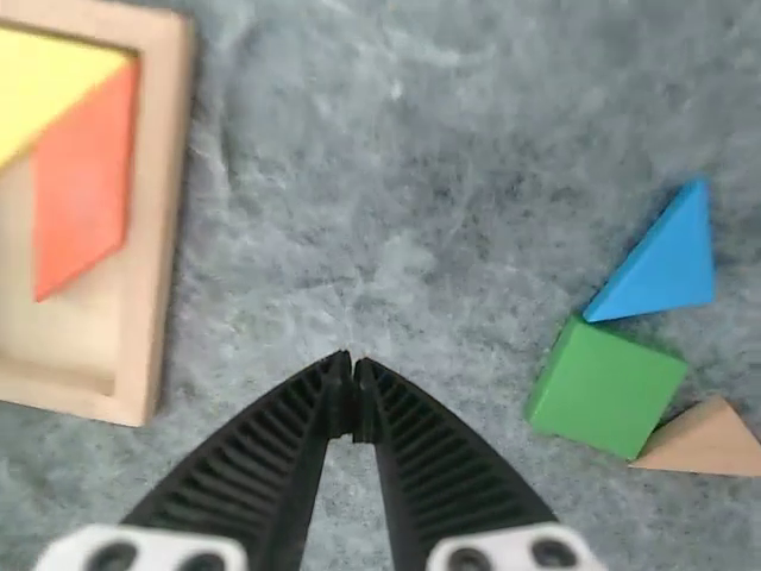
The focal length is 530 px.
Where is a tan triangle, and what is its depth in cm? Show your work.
Location: (702, 439)
Edge pixels: (695, 473), (700, 402)
Size in the image = sqrt((700 - 695)^2 + (473 - 402)^2) = 71 px
Real size ≈ 2.3 cm
Depth = focal length * real size / size in the image = 530 * 2.3 / 71 = 17.2 cm
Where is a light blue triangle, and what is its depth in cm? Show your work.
Location: (666, 262)
Edge pixels: (637, 244), (708, 301)
Size in the image = sqrt((708 - 637)^2 + (301 - 244)^2) = 91 px
Real size ≈ 2.5 cm
Depth = focal length * real size / size in the image = 530 * 2.5 / 91 = 14.6 cm
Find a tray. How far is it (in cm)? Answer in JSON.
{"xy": [159, 237], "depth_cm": 15.3}
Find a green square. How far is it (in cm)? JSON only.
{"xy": [608, 387], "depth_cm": 16.1}
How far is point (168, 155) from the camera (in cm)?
14.6
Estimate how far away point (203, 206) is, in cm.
15.6
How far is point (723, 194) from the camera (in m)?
0.150
